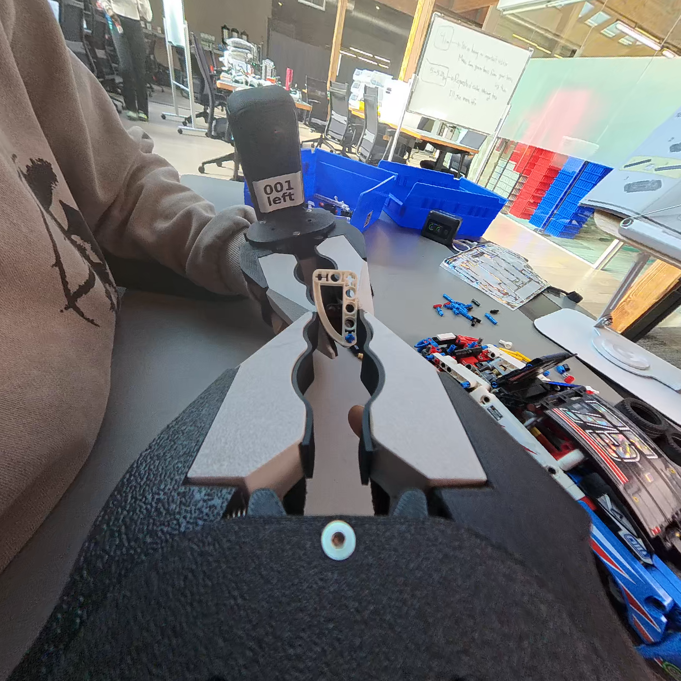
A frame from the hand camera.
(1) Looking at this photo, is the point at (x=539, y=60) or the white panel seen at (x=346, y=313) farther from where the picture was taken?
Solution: The point at (x=539, y=60).
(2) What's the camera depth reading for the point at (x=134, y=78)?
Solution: ~385.5 cm.
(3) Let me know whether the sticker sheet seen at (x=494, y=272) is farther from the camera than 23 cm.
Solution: Yes.
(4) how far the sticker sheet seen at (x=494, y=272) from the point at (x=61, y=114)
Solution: ~62.4 cm.
